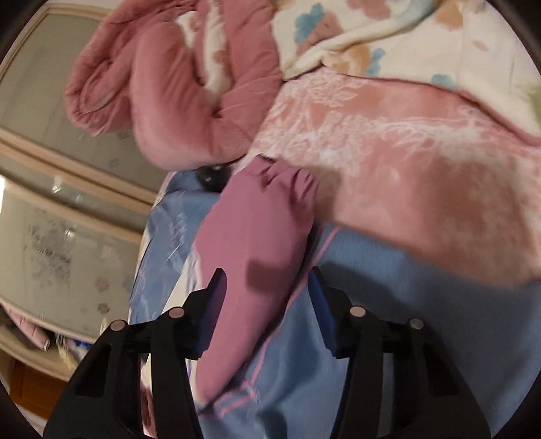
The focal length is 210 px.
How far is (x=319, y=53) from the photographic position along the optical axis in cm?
20.6

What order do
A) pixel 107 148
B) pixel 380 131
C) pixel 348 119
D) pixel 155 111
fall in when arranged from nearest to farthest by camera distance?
pixel 380 131
pixel 348 119
pixel 155 111
pixel 107 148

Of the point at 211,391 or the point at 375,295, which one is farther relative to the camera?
the point at 211,391

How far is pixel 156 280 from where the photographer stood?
1.582 ft

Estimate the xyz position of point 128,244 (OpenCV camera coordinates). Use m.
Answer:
(-0.695, 0.121, 0.865)

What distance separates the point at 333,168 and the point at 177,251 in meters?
0.333

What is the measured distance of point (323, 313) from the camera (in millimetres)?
85

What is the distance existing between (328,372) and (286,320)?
47 millimetres

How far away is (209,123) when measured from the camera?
29.5 centimetres

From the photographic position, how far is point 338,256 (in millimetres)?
120

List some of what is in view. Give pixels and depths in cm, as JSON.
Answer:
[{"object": "pink patterned blanket", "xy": [423, 169], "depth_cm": 9.4}, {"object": "blue bedcover", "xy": [315, 377], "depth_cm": 10.1}]

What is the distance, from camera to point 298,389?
0.343 ft

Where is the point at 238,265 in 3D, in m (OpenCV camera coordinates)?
(-0.020, 0.031, 0.140)

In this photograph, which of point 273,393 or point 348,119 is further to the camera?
point 348,119

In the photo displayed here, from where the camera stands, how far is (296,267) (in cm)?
13.1

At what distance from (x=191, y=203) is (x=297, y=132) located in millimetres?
208

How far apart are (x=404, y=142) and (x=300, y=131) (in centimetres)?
11.9

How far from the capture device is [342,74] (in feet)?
0.598
